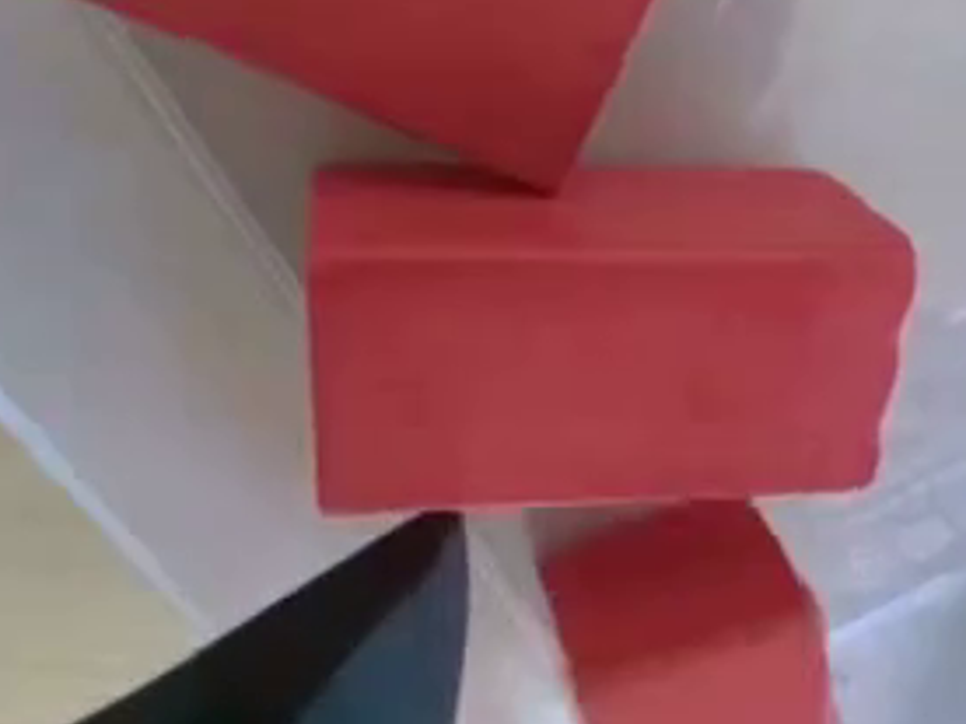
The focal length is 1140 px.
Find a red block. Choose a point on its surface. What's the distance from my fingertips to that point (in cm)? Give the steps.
Where the fingertips would meet: pixel (738, 568), depth ~ 10.9 cm
Red block: pixel (614, 341), depth ~ 11.0 cm
Ahead = object depth - fingertip depth = 11.0 - 10.9 = 0.1 cm
Right of the fingertips ~ -1.2 cm
Down from the fingertips ~ -2.2 cm
Straight-line distance = sqrt(ahead**2 + right**2 + down**2) = sqrt(0.1**2 + (-1.2)**2 + (-2.2)**2) = 2.5 cm
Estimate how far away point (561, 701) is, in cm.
18.5
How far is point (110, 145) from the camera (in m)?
0.131
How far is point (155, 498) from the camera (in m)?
0.152
